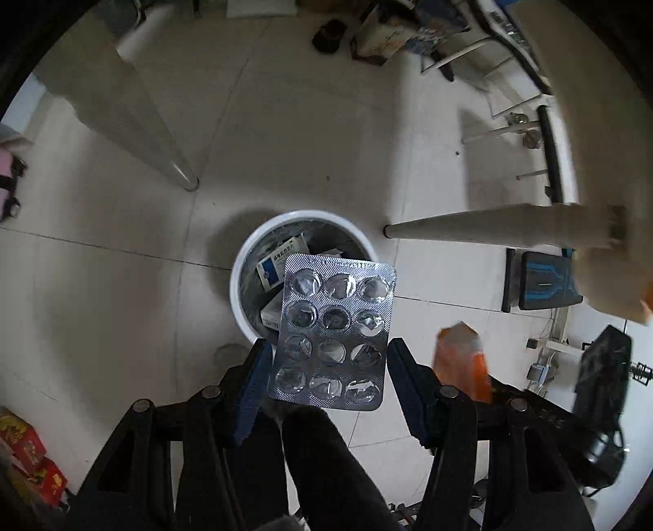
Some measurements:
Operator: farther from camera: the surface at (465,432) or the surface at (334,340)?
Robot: surface at (334,340)
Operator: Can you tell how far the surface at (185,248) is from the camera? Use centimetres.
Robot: 54.1
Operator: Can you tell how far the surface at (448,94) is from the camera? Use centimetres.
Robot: 77.3
